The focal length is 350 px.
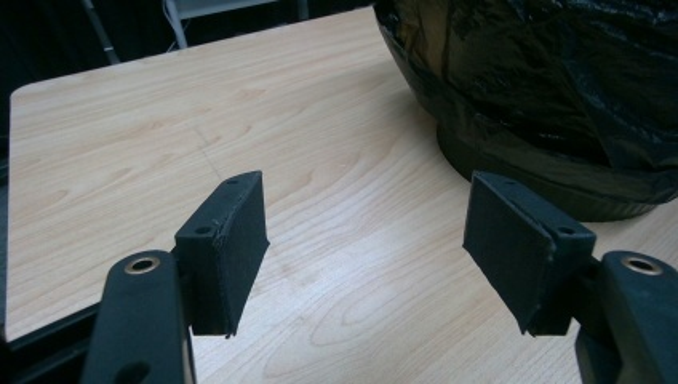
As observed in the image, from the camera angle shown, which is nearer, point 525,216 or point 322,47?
point 525,216

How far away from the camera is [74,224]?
0.865ft

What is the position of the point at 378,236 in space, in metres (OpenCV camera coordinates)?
(0.029, 0.032, 0.254)

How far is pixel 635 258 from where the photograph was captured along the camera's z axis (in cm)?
6.8

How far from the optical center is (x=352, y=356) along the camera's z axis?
193 millimetres

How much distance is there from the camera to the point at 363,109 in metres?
0.380

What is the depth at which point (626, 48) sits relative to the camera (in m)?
0.174

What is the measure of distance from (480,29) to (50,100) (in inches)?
18.14

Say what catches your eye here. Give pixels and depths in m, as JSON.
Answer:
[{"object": "bagged bin", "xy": [558, 88], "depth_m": 0.203}]

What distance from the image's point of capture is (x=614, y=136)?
20.2cm

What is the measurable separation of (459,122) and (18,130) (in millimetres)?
433

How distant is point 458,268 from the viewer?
234mm

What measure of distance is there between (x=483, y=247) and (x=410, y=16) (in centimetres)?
25.5

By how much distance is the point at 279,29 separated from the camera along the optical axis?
0.558 m

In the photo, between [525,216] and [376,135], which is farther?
[376,135]

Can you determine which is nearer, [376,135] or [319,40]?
[376,135]

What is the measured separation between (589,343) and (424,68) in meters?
0.252

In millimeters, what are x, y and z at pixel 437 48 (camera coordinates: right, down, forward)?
(76, -111, 266)
